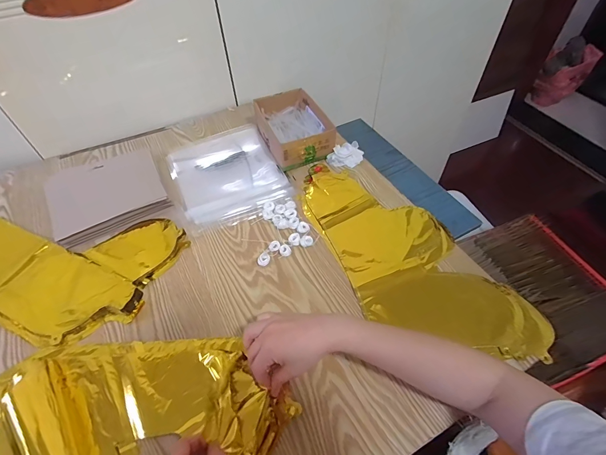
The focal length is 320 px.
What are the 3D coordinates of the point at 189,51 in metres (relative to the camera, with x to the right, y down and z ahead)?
(-0.259, -0.399, 0.733)

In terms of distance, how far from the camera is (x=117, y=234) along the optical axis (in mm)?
592

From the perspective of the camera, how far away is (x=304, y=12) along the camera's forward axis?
79.3 centimetres

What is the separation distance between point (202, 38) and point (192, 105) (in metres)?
0.15

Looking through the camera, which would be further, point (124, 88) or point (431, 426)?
point (124, 88)

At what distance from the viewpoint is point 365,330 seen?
15.30 inches

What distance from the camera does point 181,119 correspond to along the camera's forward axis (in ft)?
2.71

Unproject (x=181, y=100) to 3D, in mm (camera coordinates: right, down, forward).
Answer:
(-298, -312, 792)

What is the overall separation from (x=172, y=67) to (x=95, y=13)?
0.543 feet

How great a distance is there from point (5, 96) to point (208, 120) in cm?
39.2

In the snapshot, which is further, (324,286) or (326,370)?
(324,286)

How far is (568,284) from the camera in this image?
2.833 ft

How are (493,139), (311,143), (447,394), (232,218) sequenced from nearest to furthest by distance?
(447,394) → (232,218) → (311,143) → (493,139)

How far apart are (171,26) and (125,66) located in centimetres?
12.9

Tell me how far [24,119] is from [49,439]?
0.62m

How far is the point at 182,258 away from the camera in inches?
21.81

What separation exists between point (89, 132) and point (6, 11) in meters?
0.24

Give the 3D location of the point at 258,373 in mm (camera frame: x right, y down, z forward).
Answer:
(-55, 178, 395)

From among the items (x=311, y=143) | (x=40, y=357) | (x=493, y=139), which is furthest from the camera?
(x=493, y=139)

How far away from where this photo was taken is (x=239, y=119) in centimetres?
83.1

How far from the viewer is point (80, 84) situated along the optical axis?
2.205 feet

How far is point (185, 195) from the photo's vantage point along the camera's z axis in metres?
0.64
